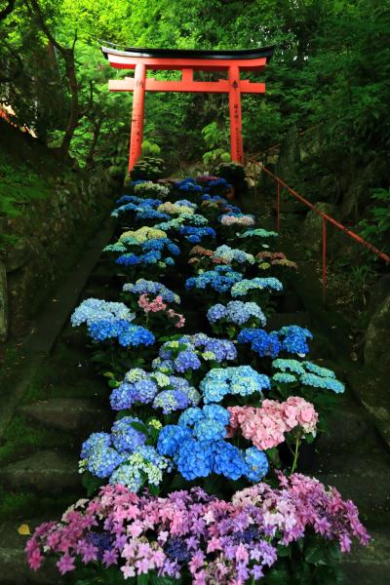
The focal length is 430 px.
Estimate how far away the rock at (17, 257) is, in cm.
361.9
